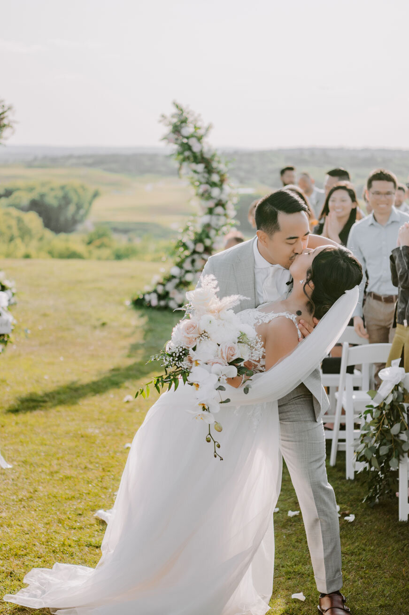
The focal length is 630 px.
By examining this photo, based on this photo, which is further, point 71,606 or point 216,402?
point 71,606

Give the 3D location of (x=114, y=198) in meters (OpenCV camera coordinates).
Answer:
(-2.96, -3.58, 20.80)

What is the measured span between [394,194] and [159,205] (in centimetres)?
1506

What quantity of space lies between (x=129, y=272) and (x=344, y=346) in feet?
37.6

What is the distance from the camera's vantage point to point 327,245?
302cm

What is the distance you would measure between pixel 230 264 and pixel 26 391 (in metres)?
4.79

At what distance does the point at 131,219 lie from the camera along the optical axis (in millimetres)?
20226

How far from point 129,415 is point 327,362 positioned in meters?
2.20

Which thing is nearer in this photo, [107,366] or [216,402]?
[216,402]

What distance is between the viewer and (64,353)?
9320 millimetres

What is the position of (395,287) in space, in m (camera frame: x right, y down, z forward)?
(1.74, -0.18, 5.74)

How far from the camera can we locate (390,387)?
162 inches

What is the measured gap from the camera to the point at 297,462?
303 centimetres

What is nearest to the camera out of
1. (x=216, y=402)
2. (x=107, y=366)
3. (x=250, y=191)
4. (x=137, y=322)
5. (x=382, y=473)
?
(x=216, y=402)

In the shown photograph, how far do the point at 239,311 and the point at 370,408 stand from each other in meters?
1.61

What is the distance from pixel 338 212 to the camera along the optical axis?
658cm

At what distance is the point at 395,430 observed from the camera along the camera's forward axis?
4096 mm

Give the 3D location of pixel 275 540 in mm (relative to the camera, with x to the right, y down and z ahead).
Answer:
(466, 1526, 4102)

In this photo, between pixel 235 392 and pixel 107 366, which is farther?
pixel 107 366

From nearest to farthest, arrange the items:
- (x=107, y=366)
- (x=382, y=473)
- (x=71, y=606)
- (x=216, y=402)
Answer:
(x=216, y=402) → (x=71, y=606) → (x=382, y=473) → (x=107, y=366)

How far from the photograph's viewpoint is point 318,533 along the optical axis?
304 cm

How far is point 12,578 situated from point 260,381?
193cm

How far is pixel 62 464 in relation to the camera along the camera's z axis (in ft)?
17.5
